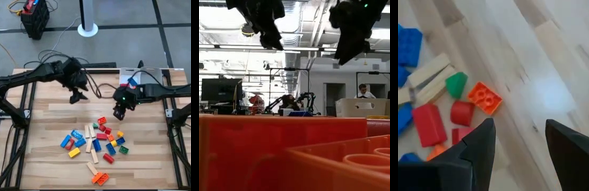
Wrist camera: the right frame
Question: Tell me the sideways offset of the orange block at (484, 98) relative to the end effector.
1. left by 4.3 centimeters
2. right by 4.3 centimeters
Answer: 1

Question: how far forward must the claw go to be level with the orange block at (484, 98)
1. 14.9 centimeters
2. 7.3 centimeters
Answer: 1

